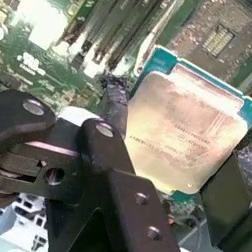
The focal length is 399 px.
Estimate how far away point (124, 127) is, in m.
0.13
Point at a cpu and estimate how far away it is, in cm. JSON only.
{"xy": [193, 119], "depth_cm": 13.9}
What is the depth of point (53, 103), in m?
0.29
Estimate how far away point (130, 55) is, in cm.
26.6
